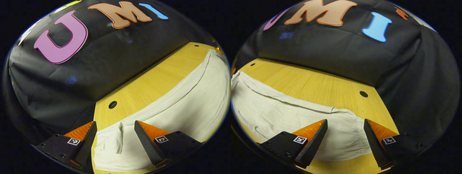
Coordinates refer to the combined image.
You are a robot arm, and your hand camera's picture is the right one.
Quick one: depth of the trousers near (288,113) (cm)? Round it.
16

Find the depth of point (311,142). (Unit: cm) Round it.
6

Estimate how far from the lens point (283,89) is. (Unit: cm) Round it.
23

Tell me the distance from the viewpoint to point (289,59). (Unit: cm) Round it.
41

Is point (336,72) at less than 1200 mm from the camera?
Yes

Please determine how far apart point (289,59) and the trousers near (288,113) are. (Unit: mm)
468

